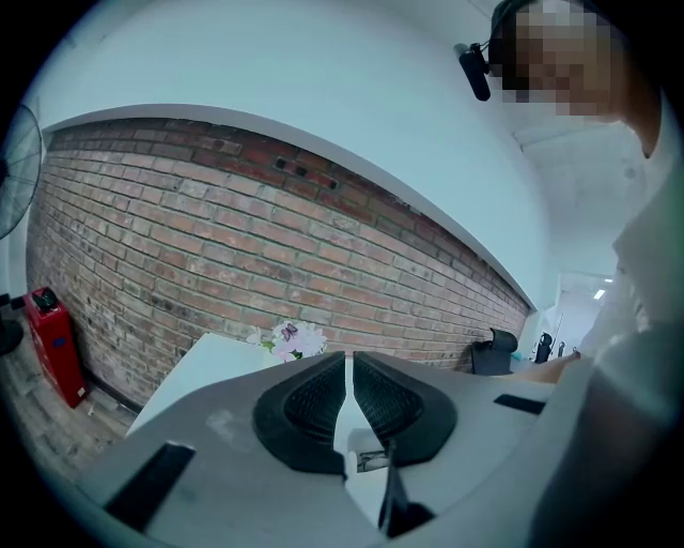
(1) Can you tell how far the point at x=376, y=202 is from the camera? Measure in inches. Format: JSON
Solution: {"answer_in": 22.9}
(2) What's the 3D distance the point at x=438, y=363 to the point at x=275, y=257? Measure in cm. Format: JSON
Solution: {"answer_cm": 106.9}
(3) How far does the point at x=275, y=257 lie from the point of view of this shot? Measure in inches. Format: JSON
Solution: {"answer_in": 19.5}
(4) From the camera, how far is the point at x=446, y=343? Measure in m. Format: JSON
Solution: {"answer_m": 0.836}
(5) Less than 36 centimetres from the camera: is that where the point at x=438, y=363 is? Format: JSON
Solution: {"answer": false}
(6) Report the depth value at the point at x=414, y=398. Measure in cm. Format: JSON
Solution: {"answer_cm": 5.5}
